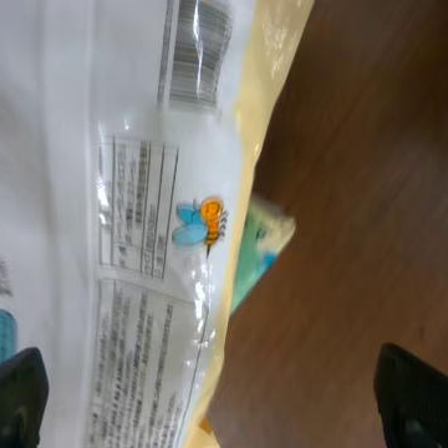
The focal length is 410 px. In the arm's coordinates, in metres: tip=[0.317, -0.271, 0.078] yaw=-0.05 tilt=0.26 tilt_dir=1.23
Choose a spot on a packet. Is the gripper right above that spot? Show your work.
Packet: at (76, 112)
Where the gripper would land: (203, 316)
Offset right in the picture: about -0.032 m
Offset up in the picture: about 0.058 m
Picture right, in the arm's axes = (cos(yaw), sin(yaw)) = (cos(-0.05), sin(-0.05)) = (0.999, -0.050)
Picture up, in the arm's axes = (-sin(yaw), cos(yaw)) = (0.050, 0.999)
Move = offset right * picture right + offset up * picture up = -0.032 * (0.999, -0.050) + 0.058 * (0.050, 0.999) = (-0.029, 0.060) m
Target = tip + move = (0.317, -0.271) + (-0.029, 0.060) = (0.288, -0.211) m
Length of the move = sqrt((-0.029)^2 + 0.060^2) = 0.067 m
Lined up (within 0.02 m)? 0.067 >= 0.02, so no
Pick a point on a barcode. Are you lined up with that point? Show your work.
Barcode: at (208, 47)
Where the gripper would land: (203, 316)
Offset right in the picture: about 0.000 m
Offset up in the picture: about 0.074 m
Picture right, in the arm's axes = (cos(yaw), sin(yaw)) = (cos(-0.05), sin(-0.05)) = (0.999, -0.050)
Picture up, in the arm's axes = (-sin(yaw), cos(yaw)) = (0.050, 0.999)
Move = offset right * picture right + offset up * picture up = 0.000 * (0.999, -0.050) + 0.074 * (0.050, 0.999) = (0.004, 0.074) m
Target = tip + move = (0.317, -0.271) + (0.004, 0.074) = (0.321, -0.197) m
Length of the move = sqrt(0.004^2 + 0.074^2) = 0.074 m
Lined up (within 0.02 m)? 0.074 >= 0.02, so no
